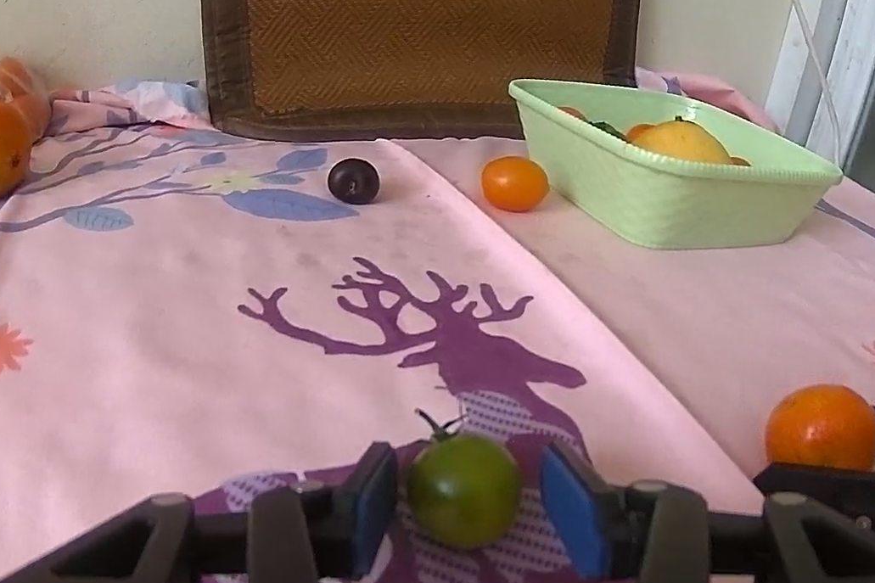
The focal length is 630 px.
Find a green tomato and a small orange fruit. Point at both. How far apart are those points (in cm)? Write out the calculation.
Green tomato: pixel (465, 489), depth ~ 14.0 cm
Small orange fruit: pixel (514, 183), depth ~ 32.5 cm
Offset in the image plane ~ 10.9 cm
Depth offset = 32.5 - 14.0 = 18.5 cm
Distance = sqrt(offset in the image plane**2 + depth offset**2) = sqrt(10.9**2 + 18.5**2) = 21.5 cm
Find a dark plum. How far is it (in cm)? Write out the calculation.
Position in the image: (353, 179)
Edge pixels: (327, 182), (380, 182)
Size in pixels = 380 - 327 = 53 px
Actual size ~ 2.7 cm
Distance from the camera = focal length * actual size / size in pixels = 630 * 2.7 / 53 = 32.1 cm
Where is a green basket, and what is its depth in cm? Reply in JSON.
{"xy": [675, 203], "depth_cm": 29.6}
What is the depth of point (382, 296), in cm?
24.6
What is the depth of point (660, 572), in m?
0.076
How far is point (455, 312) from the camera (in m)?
0.242
